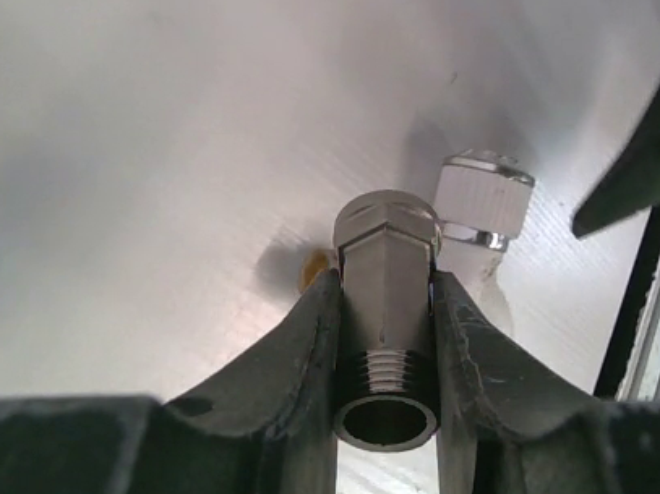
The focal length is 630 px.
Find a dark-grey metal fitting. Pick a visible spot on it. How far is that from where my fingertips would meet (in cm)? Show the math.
Where the fingertips would meet: at (387, 287), depth ≈ 14.9 cm
Dark-grey metal fitting: at (386, 230), depth ≈ 13.9 cm
Forward = object depth - fingertip depth = 13.9 - 14.9 = -1.0 cm
Right of the fingertips ≈ 0.0 cm
Down from the fingertips ≈ -1.4 cm
Straight-line distance = √(forward² + right² + down²) = √((-1.0)² + 0.0² + (-1.4)²) = 1.7 cm
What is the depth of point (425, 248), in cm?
14.1
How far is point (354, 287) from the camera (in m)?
0.13
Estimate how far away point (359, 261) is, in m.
0.14
